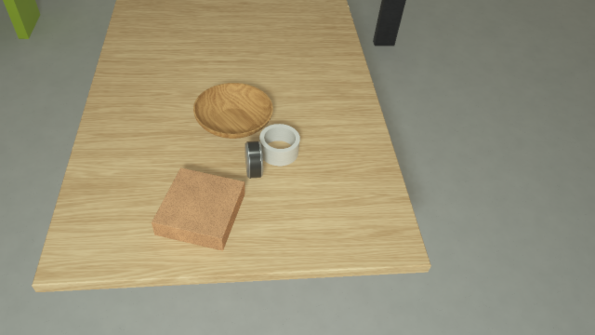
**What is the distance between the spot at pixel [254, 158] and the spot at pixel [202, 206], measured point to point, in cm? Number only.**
15.7

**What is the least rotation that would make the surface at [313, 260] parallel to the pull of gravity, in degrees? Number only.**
90

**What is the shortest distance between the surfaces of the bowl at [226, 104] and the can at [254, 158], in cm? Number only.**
3.5

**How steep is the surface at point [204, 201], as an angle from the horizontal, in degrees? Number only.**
0

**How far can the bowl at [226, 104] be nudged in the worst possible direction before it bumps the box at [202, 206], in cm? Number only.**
12.3

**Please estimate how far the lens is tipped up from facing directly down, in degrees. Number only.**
42

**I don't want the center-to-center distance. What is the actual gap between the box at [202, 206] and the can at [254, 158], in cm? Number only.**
2.8

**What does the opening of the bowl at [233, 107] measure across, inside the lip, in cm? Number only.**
19.1

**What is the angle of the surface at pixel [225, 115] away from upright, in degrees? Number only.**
89

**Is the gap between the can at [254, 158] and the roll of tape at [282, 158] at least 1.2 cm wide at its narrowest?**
no

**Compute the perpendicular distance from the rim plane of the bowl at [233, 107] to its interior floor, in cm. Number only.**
4.5

